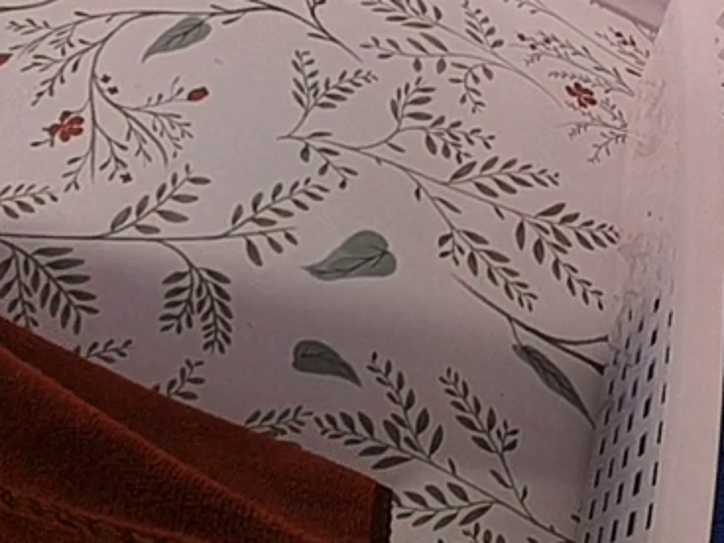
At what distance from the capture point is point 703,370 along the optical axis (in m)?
0.119

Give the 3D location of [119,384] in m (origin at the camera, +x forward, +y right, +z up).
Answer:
(0.188, -0.072, -0.033)

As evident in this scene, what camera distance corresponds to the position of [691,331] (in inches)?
4.81

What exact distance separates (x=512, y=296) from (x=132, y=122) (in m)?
0.153

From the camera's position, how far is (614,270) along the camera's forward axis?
9.98 inches

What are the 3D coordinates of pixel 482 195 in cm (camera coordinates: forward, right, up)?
(25.4, 4.6, 2.9)

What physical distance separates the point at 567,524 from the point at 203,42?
0.227m

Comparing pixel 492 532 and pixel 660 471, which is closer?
pixel 660 471

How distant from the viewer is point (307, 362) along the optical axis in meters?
0.211

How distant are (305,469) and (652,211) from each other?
0.439ft

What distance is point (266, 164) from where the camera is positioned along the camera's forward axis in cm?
23.8

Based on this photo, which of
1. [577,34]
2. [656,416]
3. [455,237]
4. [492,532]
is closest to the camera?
[656,416]

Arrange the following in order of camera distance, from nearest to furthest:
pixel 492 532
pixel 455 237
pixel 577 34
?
pixel 492 532 < pixel 455 237 < pixel 577 34

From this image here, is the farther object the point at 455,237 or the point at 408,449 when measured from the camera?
the point at 455,237

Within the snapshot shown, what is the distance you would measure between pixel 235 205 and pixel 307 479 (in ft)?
0.317

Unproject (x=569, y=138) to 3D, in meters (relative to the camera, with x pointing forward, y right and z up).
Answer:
(0.278, 0.090, 0.058)

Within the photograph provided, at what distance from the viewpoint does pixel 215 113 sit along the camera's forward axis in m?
0.242

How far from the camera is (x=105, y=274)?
8.17 inches

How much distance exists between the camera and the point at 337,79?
262mm

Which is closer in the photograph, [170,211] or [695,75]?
[695,75]

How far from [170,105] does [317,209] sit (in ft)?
0.228

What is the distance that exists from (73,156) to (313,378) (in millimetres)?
116

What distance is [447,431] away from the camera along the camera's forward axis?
0.696ft
